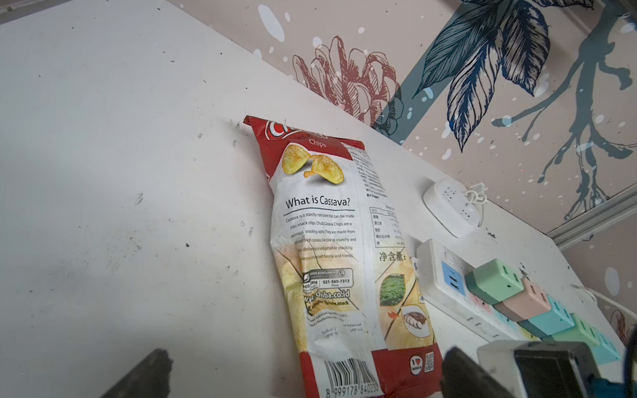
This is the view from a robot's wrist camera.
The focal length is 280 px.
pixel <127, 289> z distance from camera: 18 centimeters
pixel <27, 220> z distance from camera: 18 centimeters
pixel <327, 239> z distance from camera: 25 centimeters
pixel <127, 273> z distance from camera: 19 centimeters
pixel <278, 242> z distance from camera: 25 centimeters
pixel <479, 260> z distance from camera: 50 centimeters
